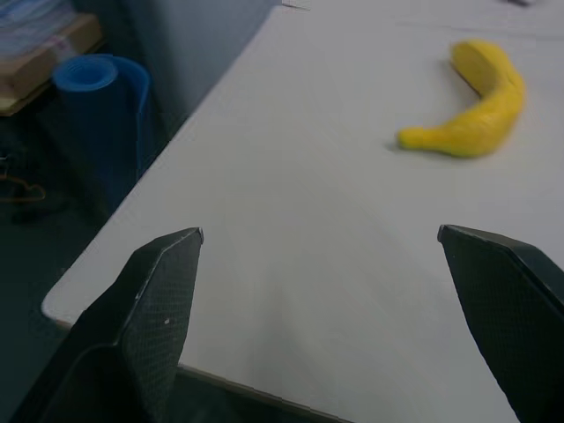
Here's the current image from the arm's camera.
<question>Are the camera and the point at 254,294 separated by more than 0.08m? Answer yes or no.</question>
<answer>Yes.</answer>
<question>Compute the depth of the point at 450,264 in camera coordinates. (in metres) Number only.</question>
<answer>0.10</answer>
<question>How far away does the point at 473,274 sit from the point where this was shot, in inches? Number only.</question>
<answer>3</answer>
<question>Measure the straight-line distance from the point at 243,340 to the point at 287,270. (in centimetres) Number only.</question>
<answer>4</answer>
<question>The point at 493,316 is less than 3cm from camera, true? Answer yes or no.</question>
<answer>No.</answer>
